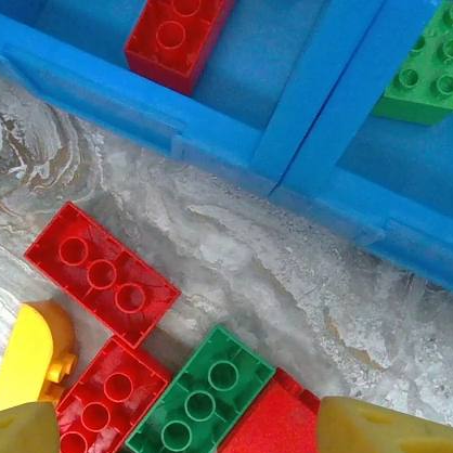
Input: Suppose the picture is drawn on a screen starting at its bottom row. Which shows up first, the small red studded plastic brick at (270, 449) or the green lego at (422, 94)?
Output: The small red studded plastic brick.
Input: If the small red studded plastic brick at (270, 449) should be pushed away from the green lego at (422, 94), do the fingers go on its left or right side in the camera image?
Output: Right.
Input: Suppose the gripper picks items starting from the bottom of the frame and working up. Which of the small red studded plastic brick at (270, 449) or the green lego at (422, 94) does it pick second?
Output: The green lego.
